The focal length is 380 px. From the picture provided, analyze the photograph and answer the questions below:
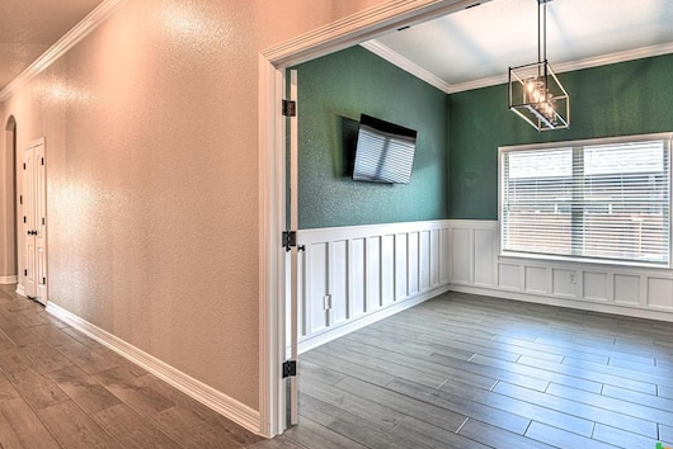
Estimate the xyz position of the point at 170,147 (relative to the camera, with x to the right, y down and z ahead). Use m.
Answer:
(-1.18, -0.55, 2.76)

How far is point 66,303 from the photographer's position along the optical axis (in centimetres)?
432

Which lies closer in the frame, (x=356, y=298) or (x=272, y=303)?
(x=272, y=303)

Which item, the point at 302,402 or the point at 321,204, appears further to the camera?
the point at 321,204

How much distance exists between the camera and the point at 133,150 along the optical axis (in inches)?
123

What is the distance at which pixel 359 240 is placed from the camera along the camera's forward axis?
4.02 meters

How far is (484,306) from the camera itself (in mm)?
4770

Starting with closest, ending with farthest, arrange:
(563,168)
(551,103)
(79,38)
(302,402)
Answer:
(302,402), (551,103), (79,38), (563,168)

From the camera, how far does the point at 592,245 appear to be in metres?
4.53

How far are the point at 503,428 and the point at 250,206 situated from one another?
1945 millimetres

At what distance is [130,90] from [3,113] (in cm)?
496

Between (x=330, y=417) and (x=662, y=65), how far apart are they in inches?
193

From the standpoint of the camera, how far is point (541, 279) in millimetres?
4847

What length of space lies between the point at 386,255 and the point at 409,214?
2.40 feet

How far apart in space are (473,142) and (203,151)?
4.05 meters

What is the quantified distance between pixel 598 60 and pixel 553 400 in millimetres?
3927

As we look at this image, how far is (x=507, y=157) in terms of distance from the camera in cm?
509

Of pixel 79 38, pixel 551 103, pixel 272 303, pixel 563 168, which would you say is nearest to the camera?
pixel 272 303

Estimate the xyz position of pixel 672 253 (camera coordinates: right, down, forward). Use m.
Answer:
(3.64, 0.31, 4.00)

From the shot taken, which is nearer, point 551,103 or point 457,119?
point 551,103

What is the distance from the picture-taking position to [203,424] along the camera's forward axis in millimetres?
2326

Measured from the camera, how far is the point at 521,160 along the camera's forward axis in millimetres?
4988

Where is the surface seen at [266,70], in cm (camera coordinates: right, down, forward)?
(-38, -85, 209)
